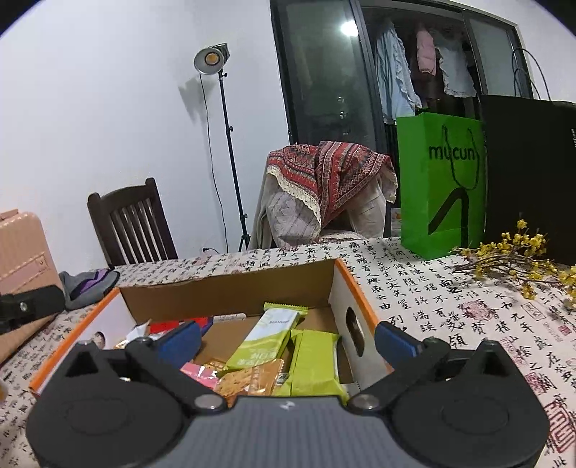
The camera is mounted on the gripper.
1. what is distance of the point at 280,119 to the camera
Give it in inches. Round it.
65
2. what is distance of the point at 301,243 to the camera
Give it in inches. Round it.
40
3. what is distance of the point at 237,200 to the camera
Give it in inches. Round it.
66
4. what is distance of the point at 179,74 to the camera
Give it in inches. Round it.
51
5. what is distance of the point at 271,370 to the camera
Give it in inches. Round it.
7
